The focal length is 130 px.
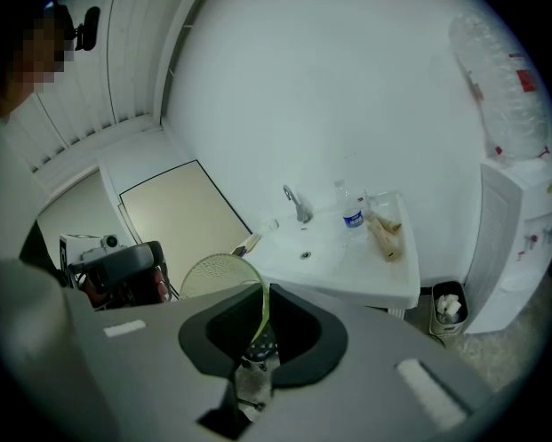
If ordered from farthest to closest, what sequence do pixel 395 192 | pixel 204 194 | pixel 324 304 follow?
pixel 204 194
pixel 395 192
pixel 324 304

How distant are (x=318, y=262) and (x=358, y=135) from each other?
0.614m

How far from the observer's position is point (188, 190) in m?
1.190

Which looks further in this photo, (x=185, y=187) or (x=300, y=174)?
(x=185, y=187)

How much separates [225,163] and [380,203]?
114.9 cm

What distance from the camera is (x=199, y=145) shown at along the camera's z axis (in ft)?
3.749

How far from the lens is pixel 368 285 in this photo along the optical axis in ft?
0.848

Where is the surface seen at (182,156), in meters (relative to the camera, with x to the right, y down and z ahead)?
(-1.206, -0.830, 1.420)

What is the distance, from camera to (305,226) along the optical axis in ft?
2.623

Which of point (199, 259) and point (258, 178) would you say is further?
point (199, 259)

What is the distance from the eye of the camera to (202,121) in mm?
941

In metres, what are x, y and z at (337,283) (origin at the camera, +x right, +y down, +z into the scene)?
(0.159, 0.161, 0.314)

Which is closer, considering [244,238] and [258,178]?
[258,178]

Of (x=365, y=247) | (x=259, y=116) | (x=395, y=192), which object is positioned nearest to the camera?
(x=365, y=247)

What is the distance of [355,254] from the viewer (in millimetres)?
398

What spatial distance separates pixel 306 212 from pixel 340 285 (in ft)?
1.702

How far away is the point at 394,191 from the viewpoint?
1.591ft

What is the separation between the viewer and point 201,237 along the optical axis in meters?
1.151

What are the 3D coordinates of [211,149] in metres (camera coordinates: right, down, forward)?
(-0.599, -0.660, 1.079)

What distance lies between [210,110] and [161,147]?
3.529 ft

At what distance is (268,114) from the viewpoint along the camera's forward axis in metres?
0.631

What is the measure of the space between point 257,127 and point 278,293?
893mm

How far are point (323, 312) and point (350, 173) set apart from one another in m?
0.672
